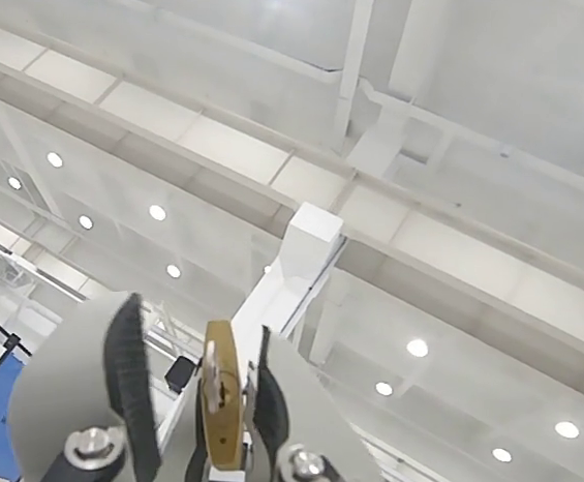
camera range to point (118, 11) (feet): 27.0
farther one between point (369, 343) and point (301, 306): point (369, 343)
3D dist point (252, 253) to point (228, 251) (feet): 1.5
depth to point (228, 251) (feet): 29.0
